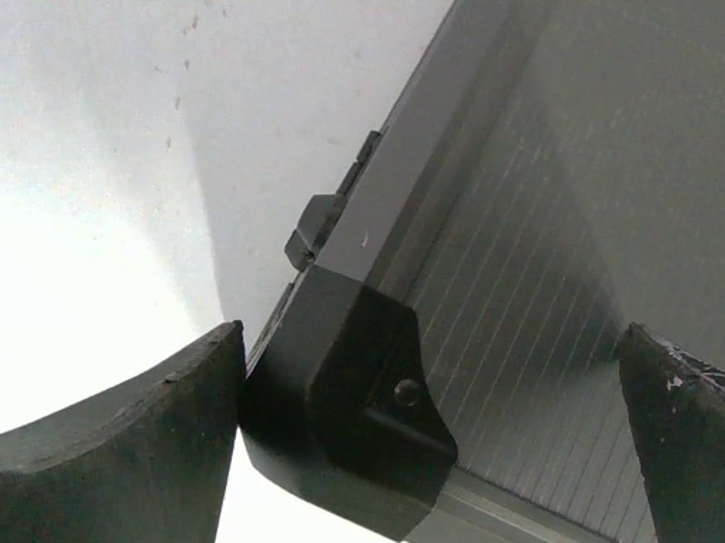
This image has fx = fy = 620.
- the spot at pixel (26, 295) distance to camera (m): 0.215
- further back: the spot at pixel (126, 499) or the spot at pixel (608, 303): spot at pixel (608, 303)
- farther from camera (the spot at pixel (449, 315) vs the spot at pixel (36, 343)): spot at pixel (36, 343)
